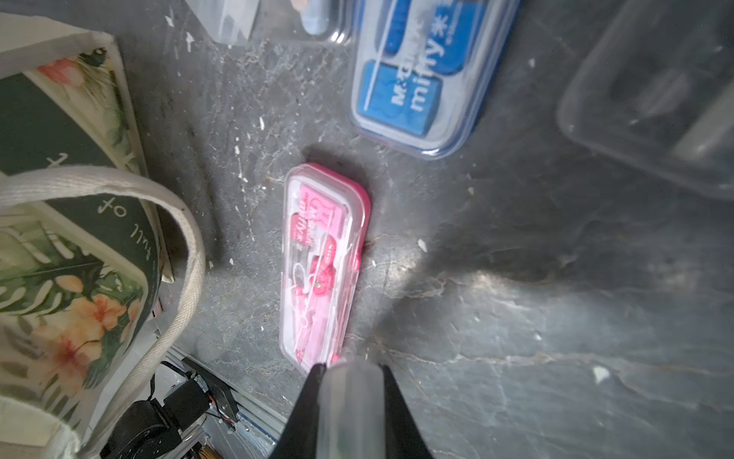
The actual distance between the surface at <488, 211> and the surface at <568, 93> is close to 0.041 m.
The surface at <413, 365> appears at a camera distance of 0.154 m.
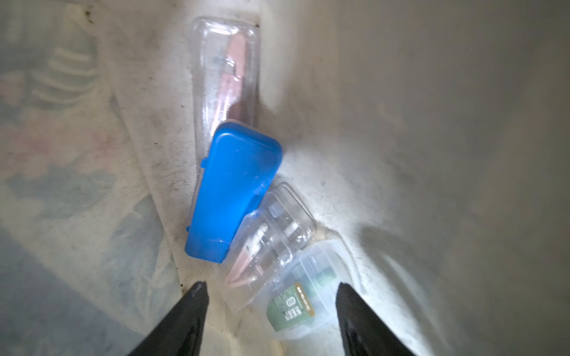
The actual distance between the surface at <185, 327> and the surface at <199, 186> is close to 0.095 m.
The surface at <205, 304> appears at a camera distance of 0.098 m.
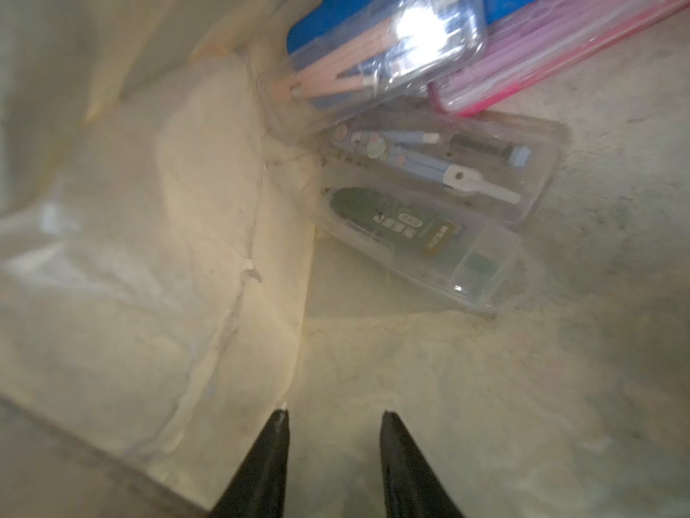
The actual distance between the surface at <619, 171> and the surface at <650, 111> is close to 0.027 m.
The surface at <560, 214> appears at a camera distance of 0.140 m.
